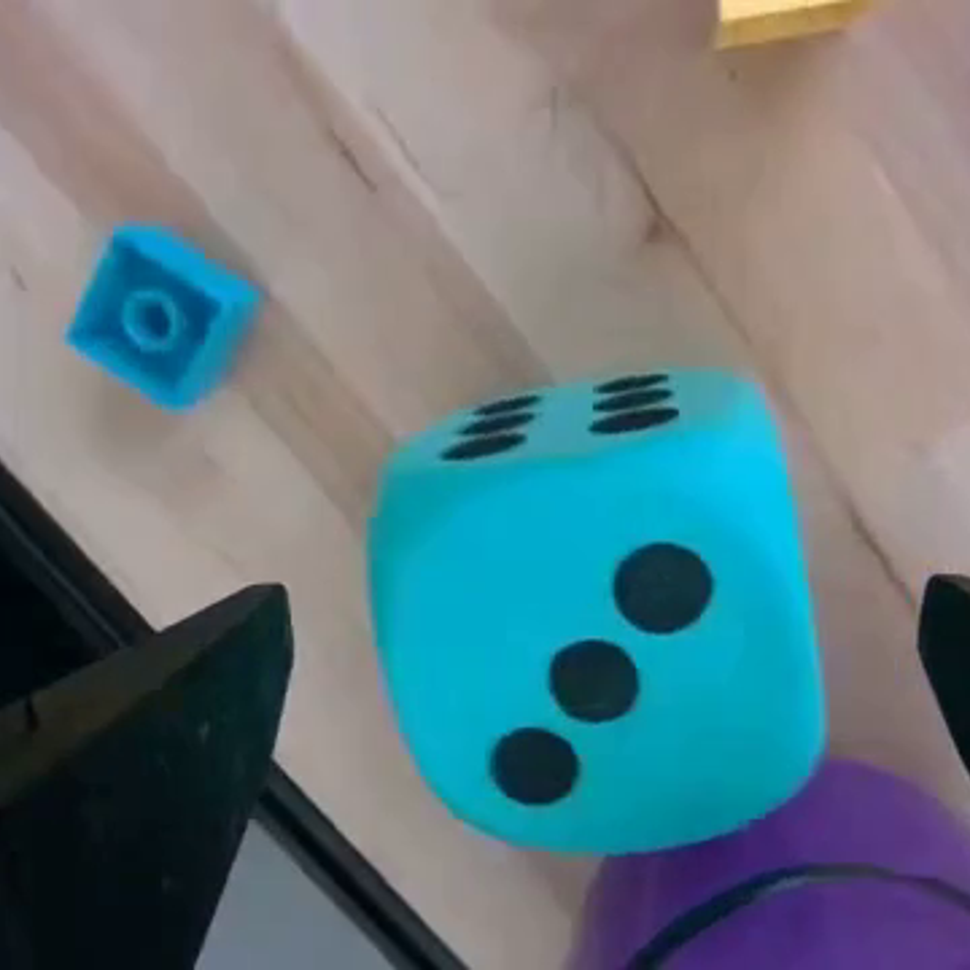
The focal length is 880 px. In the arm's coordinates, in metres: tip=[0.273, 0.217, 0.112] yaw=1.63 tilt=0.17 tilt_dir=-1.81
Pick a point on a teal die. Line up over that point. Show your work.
Teal die: at (591, 542)
Spot straight below the gripper: (645, 521)
Offset right in the picture ≈ -0.009 m
Offset up in the picture ≈ -0.003 m
Picture right, in the arm's axes = (cos(yaw), sin(yaw)) = (cos(1.63), sin(1.63)) = (-0.059, 0.998)
Picture up, in the arm's axes = (-sin(yaw), cos(yaw)) = (-0.998, -0.059)
Move = offset right × picture right + offset up × picture up = -0.009 × (-0.059, 0.998) + (-0.003) × (-0.998, -0.059) = (0.004, -0.009) m
Target = tip + move = (0.273, 0.217) + (0.004, -0.009) = (0.277, 0.208) m
Length of the move = √(0.004² + (-0.009)²) = 0.010 m
Lined up before the move (within 0.02 m)? 0.010 < 0.02, so yes
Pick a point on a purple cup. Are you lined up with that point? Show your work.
Purple cup: at (766, 877)
Spot straight below the gripper: (645, 521)
Offset right in the picture ≈ 0.025 m
Offset up in the picture ≈ -0.065 m
Picture right, in the arm's axes = (cos(yaw), sin(yaw)) = (cos(1.63), sin(1.63)) = (-0.059, 0.998)
Picture up, in the arm's axes = (-sin(yaw), cos(yaw)) = (-0.998, -0.059)
Move = offset right × picture right + offset up × picture up = 0.025 × (-0.059, 0.998) + (-0.065) × (-0.998, -0.059) = (0.063, 0.029) m
Target = tip + move = (0.273, 0.217) + (0.063, 0.029) = (0.336, 0.246) m
Length of the move = √(0.063² + 0.029²) = 0.069 m
Lined up (within 0.02 m)? 0.069 ≥ 0.02, so no
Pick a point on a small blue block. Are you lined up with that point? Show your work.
Small blue block: at (157, 311)
Spot straight below the gripper: (645, 521)
Offset right in the picture ≈ -0.121 m
Offset up in the picture ≈ 0.025 m
Picture right, in the arm's axes = (cos(yaw), sin(yaw)) = (cos(1.63), sin(1.63)) = (-0.059, 0.998)
Picture up, in the arm's axes = (-sin(yaw), cos(yaw)) = (-0.998, -0.059)
Move = offset right × picture right + offset up × picture up = -0.121 × (-0.059, 0.998) + 0.025 × (-0.998, -0.059) = (-0.018, -0.122) m
Target = tip + move = (0.273, 0.217) + (-0.018, -0.122) = (0.255, 0.095) m
Length of the move = √((-0.018)² + (-0.122)²) = 0.123 m
Lined up (within 0.02 m)? 0.123 ≥ 0.02, so no
